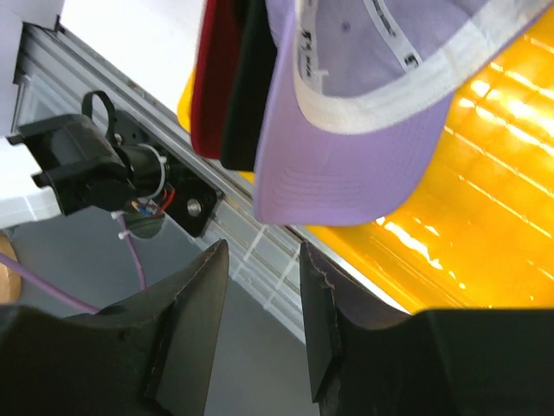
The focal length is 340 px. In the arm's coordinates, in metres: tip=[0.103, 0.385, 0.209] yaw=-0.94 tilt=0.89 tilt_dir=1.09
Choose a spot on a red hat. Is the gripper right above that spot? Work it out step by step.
Red hat: pixel (212, 78)
Spot straight below the gripper: (348, 219)
Offset right in the image ≈ -0.063 m
Offset up in the image ≈ 0.092 m
Image right, in the arm's axes = (cos(yaw), sin(yaw)) = (cos(-0.94), sin(-0.94)) = (0.590, -0.808)
Image up, in the arm's axes = (-sin(yaw), cos(yaw)) = (0.808, 0.590)
Move = offset right × image right + offset up × image up = -0.063 × (0.590, -0.808) + 0.092 × (0.808, 0.590) = (0.037, 0.105) m
New position = tip + move = (0.103, 0.385) + (0.037, 0.105) = (0.140, 0.490) m
Length of the move = √(0.037² + 0.105²) = 0.111 m
Lined up (within 0.02 m)? 0.111 ≥ 0.02, so no
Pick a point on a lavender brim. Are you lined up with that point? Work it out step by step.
Lavender brim: pixel (346, 165)
Spot straight below the gripper: (348, 219)
Offset right in the image ≈ -0.001 m
Offset up in the image ≈ 0.041 m
Image right, in the arm's axes = (cos(yaw), sin(yaw)) = (cos(-0.94), sin(-0.94)) = (0.590, -0.808)
Image up, in the arm's axes = (-sin(yaw), cos(yaw)) = (0.808, 0.590)
Move = offset right × image right + offset up × image up = -0.001 × (0.590, -0.808) + 0.041 × (0.808, 0.590) = (0.033, 0.025) m
New position = tip + move = (0.103, 0.385) + (0.033, 0.025) = (0.136, 0.410) m
Length of the move = √(0.033² + 0.025²) = 0.041 m
Lined up (within 0.02 m)? 0.041 ≥ 0.02, so no
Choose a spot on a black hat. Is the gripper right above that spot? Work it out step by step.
Black hat: pixel (247, 104)
Spot straight below the gripper: (348, 219)
Offset right in the image ≈ -0.049 m
Offset up in the image ≈ 0.078 m
Image right, in the arm's axes = (cos(yaw), sin(yaw)) = (cos(-0.94), sin(-0.94)) = (0.590, -0.808)
Image up, in the arm's axes = (-sin(yaw), cos(yaw)) = (0.808, 0.590)
Move = offset right × image right + offset up × image up = -0.049 × (0.590, -0.808) + 0.078 × (0.808, 0.590) = (0.034, 0.086) m
New position = tip + move = (0.103, 0.385) + (0.034, 0.086) = (0.137, 0.471) m
Length of the move = √(0.034² + 0.086²) = 0.092 m
Lined up (within 0.02 m)? 0.092 ≥ 0.02, so no
